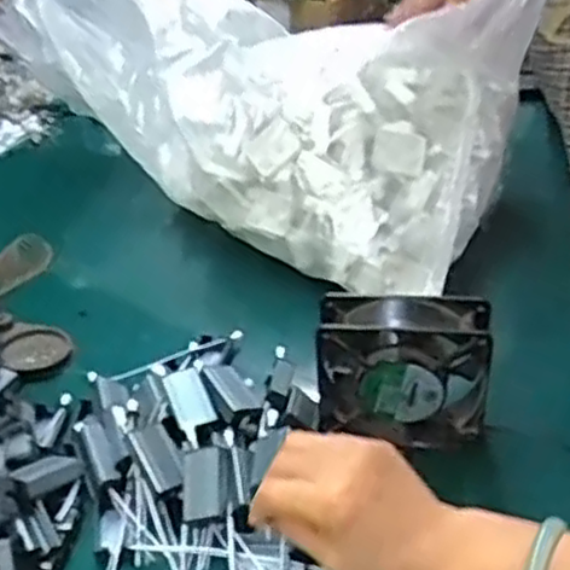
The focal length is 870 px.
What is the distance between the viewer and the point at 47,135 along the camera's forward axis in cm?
125.9

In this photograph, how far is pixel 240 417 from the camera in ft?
2.098

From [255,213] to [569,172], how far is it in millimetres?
428

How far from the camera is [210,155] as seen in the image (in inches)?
34.56

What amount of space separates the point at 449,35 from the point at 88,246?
0.590 meters

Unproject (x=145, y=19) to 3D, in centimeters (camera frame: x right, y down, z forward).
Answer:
(-15.8, -29.8, 99.9)

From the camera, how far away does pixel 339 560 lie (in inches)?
19.43

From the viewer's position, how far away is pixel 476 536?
49.0cm

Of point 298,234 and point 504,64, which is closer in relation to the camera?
point 298,234

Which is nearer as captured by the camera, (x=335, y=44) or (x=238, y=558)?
(x=238, y=558)

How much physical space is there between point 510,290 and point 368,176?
23.9cm

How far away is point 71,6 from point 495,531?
0.838 m

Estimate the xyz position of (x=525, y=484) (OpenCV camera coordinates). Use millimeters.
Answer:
(182, 151, 663)

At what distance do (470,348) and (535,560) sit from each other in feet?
0.533

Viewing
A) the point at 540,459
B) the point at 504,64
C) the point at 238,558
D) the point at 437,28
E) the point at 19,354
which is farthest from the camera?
the point at 504,64

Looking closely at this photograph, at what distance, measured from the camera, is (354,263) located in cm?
81.3

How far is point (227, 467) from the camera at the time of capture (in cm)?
59.6

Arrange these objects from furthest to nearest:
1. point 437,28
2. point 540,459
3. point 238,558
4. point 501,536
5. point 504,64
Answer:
point 504,64 > point 437,28 > point 540,459 > point 238,558 > point 501,536

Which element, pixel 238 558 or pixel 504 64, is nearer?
pixel 238 558

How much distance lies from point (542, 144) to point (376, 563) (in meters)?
0.696

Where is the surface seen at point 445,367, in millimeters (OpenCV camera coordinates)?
(114, 59, 627)

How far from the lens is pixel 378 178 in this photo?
82.9cm

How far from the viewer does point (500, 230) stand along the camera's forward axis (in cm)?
94.9
